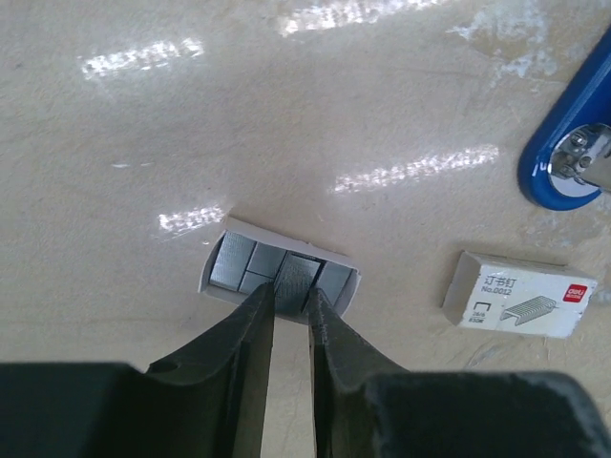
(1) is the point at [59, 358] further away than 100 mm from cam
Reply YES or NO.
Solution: YES
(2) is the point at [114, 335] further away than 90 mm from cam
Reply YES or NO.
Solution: YES
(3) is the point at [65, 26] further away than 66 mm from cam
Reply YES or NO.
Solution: YES
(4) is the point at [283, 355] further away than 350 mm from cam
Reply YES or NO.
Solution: NO
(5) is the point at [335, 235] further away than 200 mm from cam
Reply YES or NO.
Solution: NO
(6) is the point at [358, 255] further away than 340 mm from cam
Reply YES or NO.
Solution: NO
